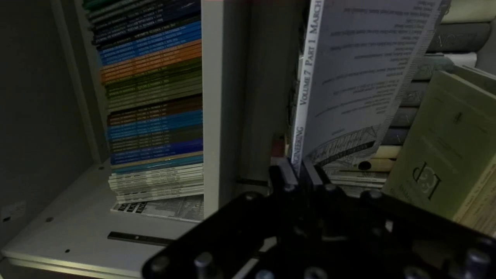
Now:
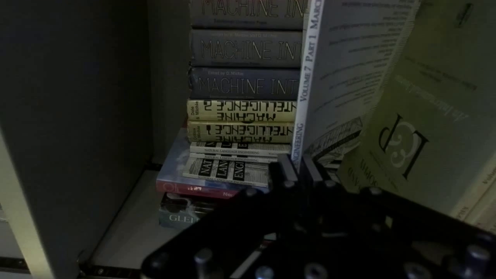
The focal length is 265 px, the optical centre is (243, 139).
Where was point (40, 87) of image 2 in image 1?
[225, 149]
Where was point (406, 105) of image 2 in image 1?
[429, 157]
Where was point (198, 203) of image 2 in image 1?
hidden
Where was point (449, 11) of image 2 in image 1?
[452, 112]
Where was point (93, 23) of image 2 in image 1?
[235, 104]
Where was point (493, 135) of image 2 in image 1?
[470, 184]
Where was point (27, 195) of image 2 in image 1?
[218, 205]
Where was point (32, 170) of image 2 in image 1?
[220, 192]
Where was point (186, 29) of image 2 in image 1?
[271, 88]
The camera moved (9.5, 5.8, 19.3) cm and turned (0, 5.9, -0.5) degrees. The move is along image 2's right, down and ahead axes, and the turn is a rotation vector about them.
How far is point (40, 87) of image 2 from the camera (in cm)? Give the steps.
Same point in image 1: (225, 149)
Lens distortion: small
With the camera's turn undone = (225, 149) rotated by (0, -5.9, 0.5) degrees = (197, 149)
Disparity in x = 197 - 40 = 157 px
Pixels from centre = 197 - 243 = -46 px
Depth = (focal length · move right - pixels from centre · move ahead) / disparity = (265 · 9.5 - (-46) · 19.3) / 157 = (2517.5 - (-887.8)) / 157 = 3405.3 / 157 = 21.7 cm
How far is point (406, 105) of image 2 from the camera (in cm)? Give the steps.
Same point in image 1: (429, 157)
Lens distortion: small
With the camera's turn undone = (429, 157) rotated by (0, -5.9, 0.5) degrees = (391, 157)
Disparity in y = 157 - 105 = 52 px
Pixels from centre = 157 - 139 = 18 px
Depth = (focal length · move down - pixels from centre · move ahead) / disparity = (265 · 5.8 - 18 · 19.3) / 52 = (1537 - 347.4) / 52 = 1189.6 / 52 = 22.9 cm
